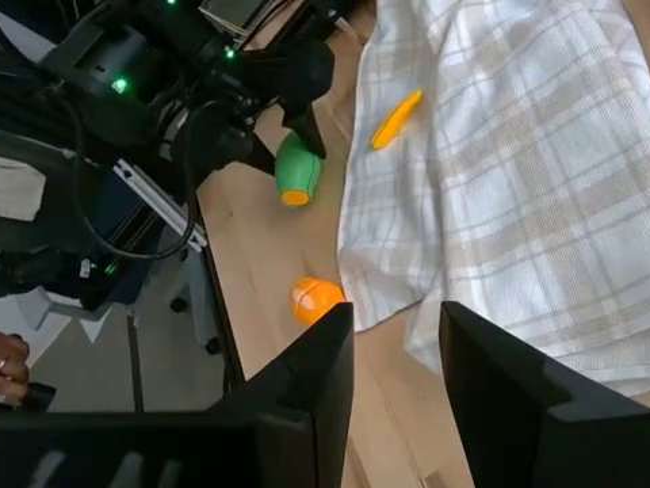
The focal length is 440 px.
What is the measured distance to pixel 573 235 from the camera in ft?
0.86

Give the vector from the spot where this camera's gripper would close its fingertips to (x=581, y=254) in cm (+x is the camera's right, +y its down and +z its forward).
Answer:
(13.8, -1.2, 14.8)

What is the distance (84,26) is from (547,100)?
333 mm

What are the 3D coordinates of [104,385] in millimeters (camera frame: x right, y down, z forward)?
(-1233, 797, 2561)

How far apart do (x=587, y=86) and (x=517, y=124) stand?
2.00 inches

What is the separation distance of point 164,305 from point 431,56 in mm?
2268

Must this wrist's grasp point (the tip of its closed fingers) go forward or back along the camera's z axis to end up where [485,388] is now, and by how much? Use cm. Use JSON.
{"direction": "back", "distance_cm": 3.4}

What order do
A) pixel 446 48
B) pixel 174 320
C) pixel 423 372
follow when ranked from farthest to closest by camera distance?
1. pixel 174 320
2. pixel 446 48
3. pixel 423 372

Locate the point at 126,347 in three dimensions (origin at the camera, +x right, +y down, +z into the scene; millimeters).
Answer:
(-1096, 576, 2521)

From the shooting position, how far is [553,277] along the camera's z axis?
0.27 m

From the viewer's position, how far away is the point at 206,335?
195.2cm

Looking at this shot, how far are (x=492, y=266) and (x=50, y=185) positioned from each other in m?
1.79

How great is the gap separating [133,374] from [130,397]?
0.12 meters

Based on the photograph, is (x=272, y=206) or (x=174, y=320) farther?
(x=174, y=320)

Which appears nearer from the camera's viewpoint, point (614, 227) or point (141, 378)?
point (614, 227)

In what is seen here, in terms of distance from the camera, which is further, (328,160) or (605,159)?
(328,160)

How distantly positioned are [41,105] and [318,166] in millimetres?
324

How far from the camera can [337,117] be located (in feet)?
1.62

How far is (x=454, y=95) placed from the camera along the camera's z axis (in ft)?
1.18

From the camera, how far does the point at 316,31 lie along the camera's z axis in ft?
1.80

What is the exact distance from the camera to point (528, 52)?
1.046 ft

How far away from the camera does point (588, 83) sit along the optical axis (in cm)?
27.7

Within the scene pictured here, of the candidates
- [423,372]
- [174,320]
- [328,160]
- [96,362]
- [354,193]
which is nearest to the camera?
[423,372]

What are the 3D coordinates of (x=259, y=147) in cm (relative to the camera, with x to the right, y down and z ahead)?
(-6.9, -10.4, 47.8)

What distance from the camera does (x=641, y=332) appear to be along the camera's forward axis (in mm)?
220

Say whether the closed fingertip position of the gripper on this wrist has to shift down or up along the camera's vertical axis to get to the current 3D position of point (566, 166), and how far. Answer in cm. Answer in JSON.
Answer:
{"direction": "up", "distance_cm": 7.0}

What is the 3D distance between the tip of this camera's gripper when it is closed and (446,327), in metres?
0.01
